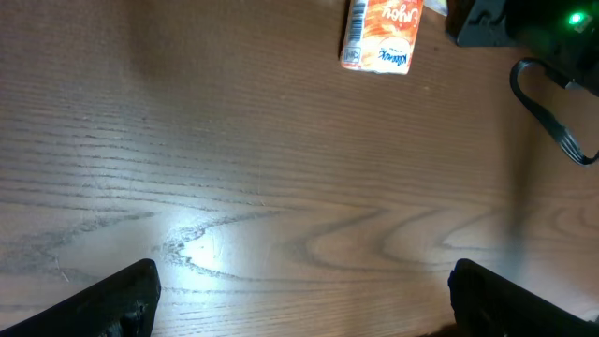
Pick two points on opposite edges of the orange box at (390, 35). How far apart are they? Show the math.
Physical span: about 5.3 cm
Edge pixels: (346, 27), (415, 40)
Apparent span = sqrt((415 - 346)^2 + (40 - 27)^2) = 70 px
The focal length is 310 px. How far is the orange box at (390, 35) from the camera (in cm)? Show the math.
Depth = focal length * physical span / apparent span = 310 * 5.3 / 70 = 23.5 cm
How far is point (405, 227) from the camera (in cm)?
35.3
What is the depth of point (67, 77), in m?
0.184
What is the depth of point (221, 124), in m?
0.231
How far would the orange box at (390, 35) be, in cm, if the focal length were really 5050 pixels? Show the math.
Depth = focal length * physical span / apparent span = 5050 * 5.3 / 70 = 382.4 cm
